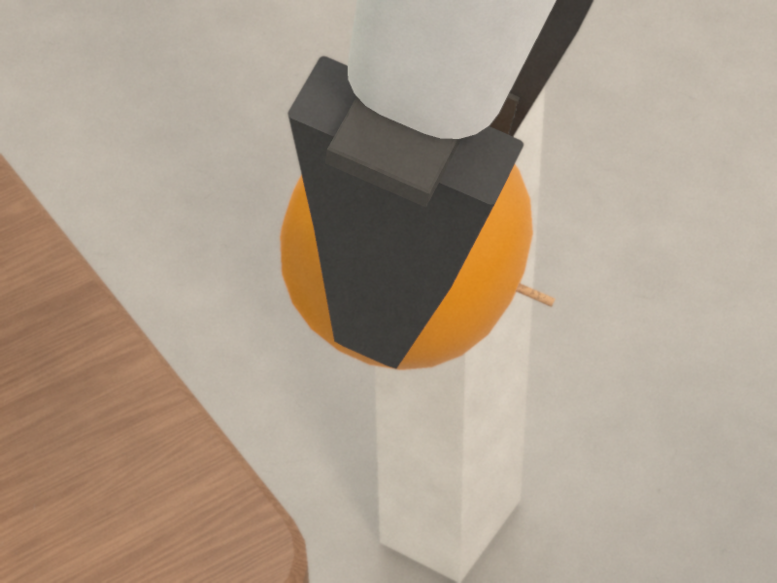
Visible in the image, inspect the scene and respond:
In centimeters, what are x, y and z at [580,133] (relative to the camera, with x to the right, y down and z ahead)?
(17.7, -14.6, 177.2)

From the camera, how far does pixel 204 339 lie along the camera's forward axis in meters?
1.60

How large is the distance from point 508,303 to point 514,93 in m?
0.05

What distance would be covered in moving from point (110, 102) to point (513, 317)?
65.2cm

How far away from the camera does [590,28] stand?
187.7 centimetres

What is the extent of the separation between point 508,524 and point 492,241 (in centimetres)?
101.1

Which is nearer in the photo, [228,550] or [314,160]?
[314,160]

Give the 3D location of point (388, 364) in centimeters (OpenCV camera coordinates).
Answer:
(0.0, 1.8, 47.6)

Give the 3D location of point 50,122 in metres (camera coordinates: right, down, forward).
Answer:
(-0.316, -0.157, 1.792)

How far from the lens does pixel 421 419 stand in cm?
131.6

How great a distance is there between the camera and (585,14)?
1.496ft

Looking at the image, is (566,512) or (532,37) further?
(566,512)

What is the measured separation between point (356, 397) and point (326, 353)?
0.06 meters

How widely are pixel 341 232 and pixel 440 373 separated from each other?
0.85m

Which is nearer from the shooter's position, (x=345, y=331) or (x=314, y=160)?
(x=314, y=160)

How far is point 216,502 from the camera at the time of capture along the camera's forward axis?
35.79 inches

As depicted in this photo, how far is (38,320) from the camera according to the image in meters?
0.99

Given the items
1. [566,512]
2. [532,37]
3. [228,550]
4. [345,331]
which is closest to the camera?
[532,37]

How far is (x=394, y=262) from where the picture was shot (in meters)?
0.43

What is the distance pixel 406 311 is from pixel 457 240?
52mm

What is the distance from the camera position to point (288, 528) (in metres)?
0.90

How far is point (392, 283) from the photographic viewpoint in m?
0.44

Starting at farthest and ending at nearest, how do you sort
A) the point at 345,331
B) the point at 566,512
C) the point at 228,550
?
1. the point at 566,512
2. the point at 228,550
3. the point at 345,331
